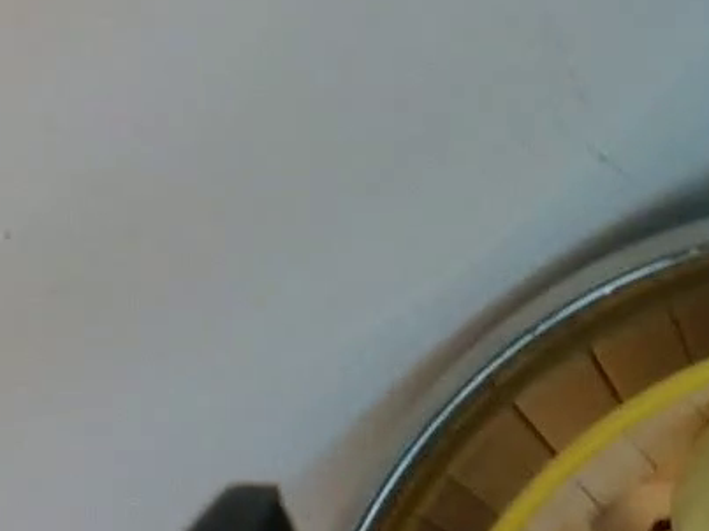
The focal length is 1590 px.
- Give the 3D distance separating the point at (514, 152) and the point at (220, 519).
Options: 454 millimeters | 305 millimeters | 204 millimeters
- 204 millimeters
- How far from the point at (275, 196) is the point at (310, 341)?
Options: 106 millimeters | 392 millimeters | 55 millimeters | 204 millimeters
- 55 millimeters
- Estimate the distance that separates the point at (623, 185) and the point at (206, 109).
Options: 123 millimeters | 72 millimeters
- 123 millimeters
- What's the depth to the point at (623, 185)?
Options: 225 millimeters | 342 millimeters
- 342 millimeters
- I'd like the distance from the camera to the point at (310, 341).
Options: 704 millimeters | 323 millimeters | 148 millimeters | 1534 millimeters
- 323 millimeters
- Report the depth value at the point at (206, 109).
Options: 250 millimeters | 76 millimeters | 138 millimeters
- 250 millimeters
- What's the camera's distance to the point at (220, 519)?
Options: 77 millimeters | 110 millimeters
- 110 millimeters
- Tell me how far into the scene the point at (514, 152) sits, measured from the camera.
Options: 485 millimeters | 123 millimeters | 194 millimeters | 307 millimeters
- 307 millimeters
